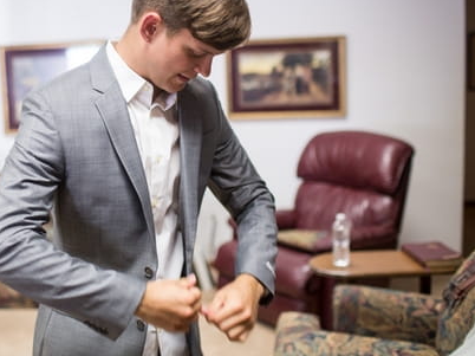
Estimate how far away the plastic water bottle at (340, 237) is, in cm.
295.1
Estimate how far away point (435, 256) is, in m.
2.69
